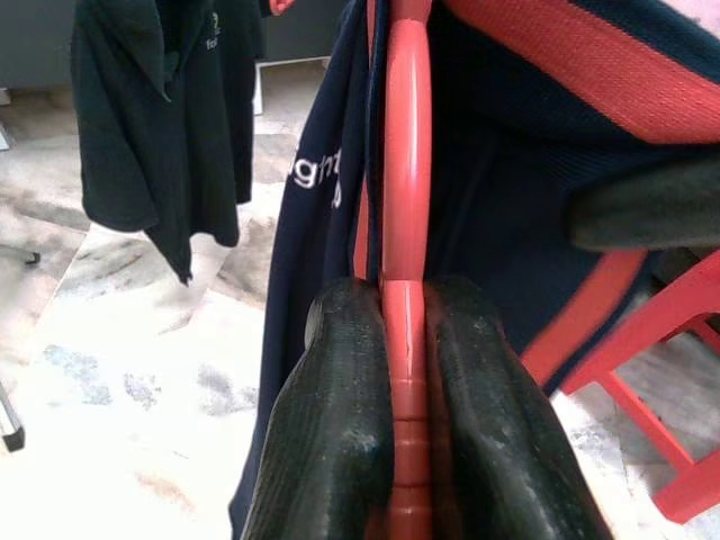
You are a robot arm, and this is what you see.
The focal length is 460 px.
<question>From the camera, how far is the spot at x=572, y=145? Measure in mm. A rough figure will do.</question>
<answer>102</answer>
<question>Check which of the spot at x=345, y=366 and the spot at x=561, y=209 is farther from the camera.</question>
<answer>spot at x=561, y=209</answer>
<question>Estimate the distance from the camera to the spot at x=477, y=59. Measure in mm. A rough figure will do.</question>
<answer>100</answer>
